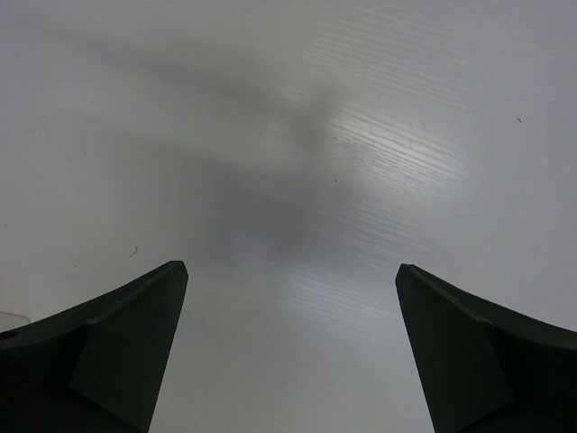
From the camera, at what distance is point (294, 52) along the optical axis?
22.9 centimetres

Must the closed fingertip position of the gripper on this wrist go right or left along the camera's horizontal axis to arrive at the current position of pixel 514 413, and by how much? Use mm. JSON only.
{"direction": "right", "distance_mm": 47}

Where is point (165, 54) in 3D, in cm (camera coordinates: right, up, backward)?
(-8.6, 11.0, -23.2)

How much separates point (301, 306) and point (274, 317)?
2.3cm

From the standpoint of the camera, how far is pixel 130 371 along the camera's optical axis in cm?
9.9

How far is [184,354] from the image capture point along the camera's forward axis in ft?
0.96

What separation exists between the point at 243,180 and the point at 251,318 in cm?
11.0

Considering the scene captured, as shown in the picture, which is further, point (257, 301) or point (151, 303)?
point (257, 301)

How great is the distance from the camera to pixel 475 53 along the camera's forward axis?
22.5 centimetres

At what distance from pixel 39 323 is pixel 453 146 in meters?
0.24

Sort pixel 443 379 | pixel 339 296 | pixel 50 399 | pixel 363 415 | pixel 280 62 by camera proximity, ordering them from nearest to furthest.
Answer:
pixel 50 399, pixel 443 379, pixel 280 62, pixel 339 296, pixel 363 415

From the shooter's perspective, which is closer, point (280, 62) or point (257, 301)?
point (280, 62)

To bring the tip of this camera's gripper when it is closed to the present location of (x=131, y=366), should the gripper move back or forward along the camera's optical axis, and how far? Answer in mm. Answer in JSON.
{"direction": "back", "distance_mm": 49}

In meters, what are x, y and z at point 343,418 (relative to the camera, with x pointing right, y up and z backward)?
(0.042, -0.170, -0.303)

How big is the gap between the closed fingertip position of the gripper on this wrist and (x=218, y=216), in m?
0.13

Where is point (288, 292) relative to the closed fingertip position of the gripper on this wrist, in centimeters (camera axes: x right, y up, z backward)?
(-0.2, -3.4, -12.5)

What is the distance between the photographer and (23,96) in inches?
9.58

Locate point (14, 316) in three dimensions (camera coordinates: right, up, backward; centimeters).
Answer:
(-23.2, -7.9, -29.0)

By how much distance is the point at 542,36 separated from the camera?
22.1cm

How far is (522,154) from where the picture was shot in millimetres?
240

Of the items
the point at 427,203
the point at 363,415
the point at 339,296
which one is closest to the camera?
the point at 427,203

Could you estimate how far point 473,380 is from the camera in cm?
8.6

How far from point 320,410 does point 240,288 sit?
131 mm

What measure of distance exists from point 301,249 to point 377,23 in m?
0.16

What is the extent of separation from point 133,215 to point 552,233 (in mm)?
305

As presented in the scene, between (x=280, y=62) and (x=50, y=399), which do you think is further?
(x=280, y=62)

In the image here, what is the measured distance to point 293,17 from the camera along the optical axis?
224 millimetres
